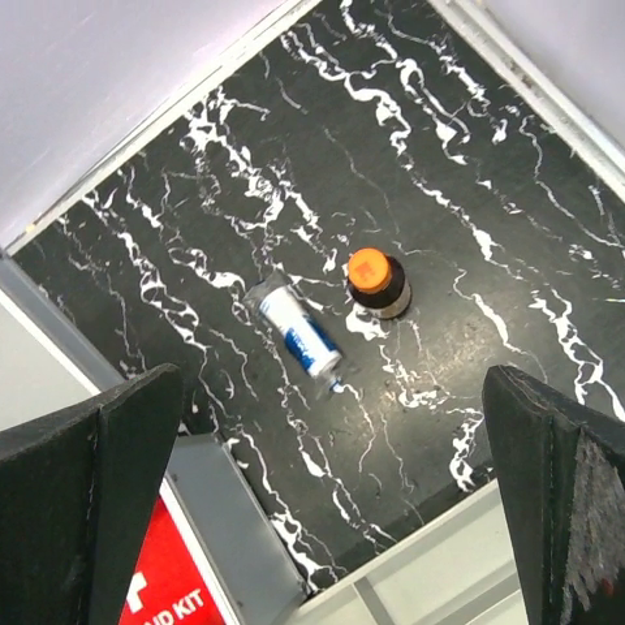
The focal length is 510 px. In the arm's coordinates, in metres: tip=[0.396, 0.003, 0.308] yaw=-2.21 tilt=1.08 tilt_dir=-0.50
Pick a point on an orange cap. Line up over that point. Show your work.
Orange cap: pixel (369, 267)
Spot straight below the gripper: (426, 398)
Gap right in the picture ≈ -0.029 m
Gap up in the picture ≈ 0.087 m
Picture right, in the arm's axes = (cos(yaw), sin(yaw)) = (cos(-2.21), sin(-2.21)) = (-0.597, -0.803)
Picture up, in the arm's axes = (-sin(yaw), cos(yaw)) = (0.803, -0.597)
Move = gap right · picture right + gap up · picture up = -0.029 · (-0.597, -0.803) + 0.087 · (0.803, -0.597) = (0.087, -0.029) m
Goal = tip + move = (0.396, 0.003) + (0.087, -0.029) = (0.483, -0.026) m
Length of the move = √(0.087² + (-0.029)²) = 0.092 m
Lined up already (within 0.02 m)? 0.092 ≥ 0.02, so no
